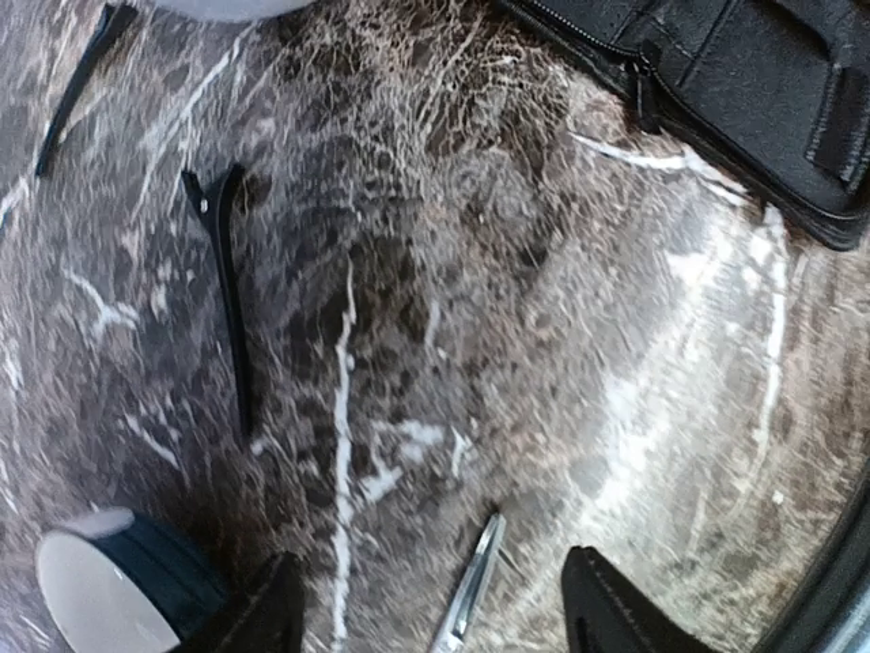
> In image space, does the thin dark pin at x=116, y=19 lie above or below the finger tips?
Above
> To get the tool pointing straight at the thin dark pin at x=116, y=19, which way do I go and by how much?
18.7 cm left, 17.7 cm up
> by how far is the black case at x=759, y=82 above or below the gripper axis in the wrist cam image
12.0 cm up
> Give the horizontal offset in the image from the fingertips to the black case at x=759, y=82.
12.5 cm right
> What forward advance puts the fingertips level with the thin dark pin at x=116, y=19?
About 18.8 cm
